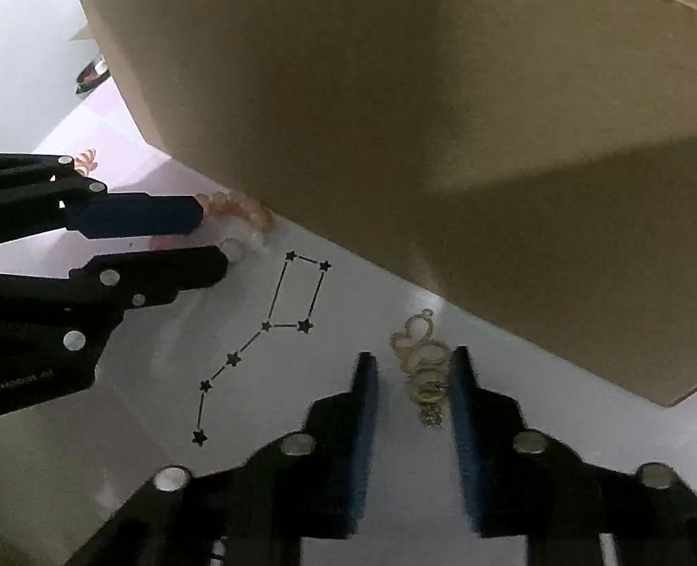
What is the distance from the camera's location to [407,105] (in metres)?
0.082

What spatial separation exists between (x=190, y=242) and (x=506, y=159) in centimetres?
14.6

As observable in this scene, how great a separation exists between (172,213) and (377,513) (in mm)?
137

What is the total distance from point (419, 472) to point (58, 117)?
1.679 metres

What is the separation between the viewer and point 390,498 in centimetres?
11.0

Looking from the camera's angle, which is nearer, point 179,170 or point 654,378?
point 654,378

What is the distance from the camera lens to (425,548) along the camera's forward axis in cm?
9.9

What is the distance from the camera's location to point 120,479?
12.5 centimetres

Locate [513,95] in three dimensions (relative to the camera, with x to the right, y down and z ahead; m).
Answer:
(0.027, -0.032, 0.063)

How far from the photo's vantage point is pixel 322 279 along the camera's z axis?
0.511 ft

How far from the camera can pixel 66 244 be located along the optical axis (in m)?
0.199

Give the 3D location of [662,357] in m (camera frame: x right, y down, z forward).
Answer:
(0.081, 0.021, 0.087)

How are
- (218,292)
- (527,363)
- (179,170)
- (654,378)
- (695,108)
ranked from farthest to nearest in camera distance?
(179,170) → (218,292) → (527,363) → (654,378) → (695,108)

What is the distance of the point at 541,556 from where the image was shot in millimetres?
49

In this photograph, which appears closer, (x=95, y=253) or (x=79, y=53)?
(x=95, y=253)

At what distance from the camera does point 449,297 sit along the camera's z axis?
0.450 ft

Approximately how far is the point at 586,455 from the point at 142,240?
0.662ft
